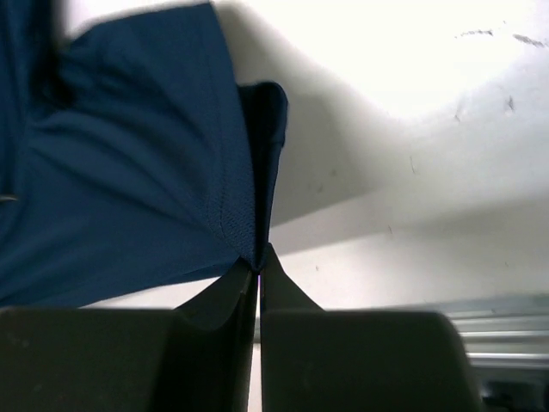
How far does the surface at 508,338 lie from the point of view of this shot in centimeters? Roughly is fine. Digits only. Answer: 20
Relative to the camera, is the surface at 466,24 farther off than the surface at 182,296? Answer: nope
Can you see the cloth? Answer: yep
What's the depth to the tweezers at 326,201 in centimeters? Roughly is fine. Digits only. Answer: no tweezers in this image
